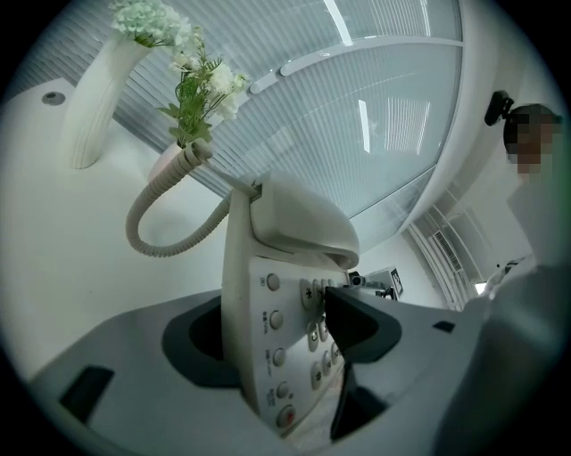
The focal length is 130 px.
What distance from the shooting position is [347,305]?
63 millimetres

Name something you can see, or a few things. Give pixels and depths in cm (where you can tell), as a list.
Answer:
- keypad (311, 334): 7.7 cm
- coiled cord (164, 251)

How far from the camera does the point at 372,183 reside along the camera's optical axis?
0.810m

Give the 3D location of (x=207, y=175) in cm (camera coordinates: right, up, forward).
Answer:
(-29.4, 19.1, 44.6)

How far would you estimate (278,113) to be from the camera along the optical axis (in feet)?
1.155

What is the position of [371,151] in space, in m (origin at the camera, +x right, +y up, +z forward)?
(0.447, 0.392, 0.581)

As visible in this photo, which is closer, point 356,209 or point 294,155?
point 294,155

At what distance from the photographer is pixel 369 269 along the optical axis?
2.790m

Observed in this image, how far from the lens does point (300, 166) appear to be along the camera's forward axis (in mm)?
551

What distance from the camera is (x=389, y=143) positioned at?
557 mm

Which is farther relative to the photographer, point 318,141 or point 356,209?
point 356,209

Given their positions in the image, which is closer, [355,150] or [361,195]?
[355,150]

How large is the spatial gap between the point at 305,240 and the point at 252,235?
0.026 m

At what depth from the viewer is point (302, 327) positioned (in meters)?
0.072

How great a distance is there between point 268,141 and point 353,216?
3.192 feet

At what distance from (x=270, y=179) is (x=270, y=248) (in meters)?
0.036

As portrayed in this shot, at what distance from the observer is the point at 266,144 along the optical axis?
43.1cm

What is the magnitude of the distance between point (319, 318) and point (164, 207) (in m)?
0.365
